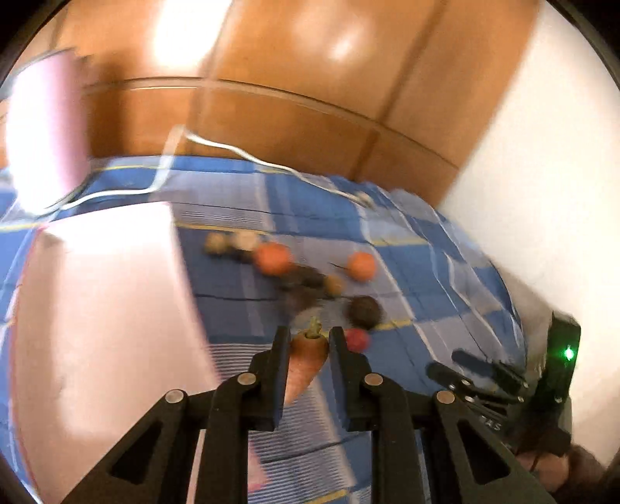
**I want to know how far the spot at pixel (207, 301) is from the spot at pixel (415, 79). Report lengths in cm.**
About 59.3 centimetres apart.

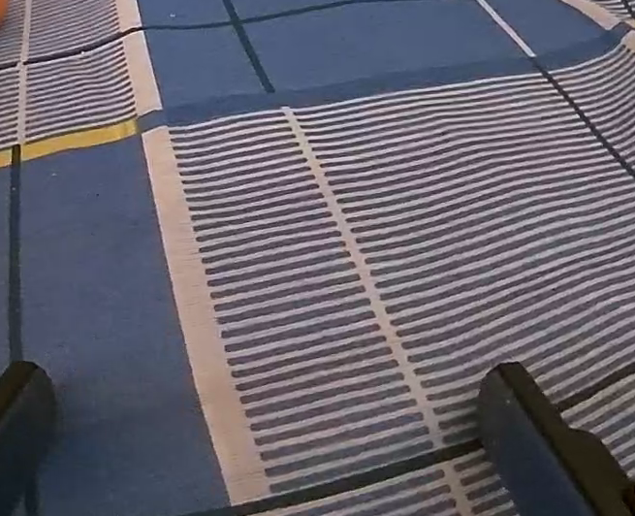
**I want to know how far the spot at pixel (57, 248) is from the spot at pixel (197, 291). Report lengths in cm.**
About 3.7 centimetres apart.

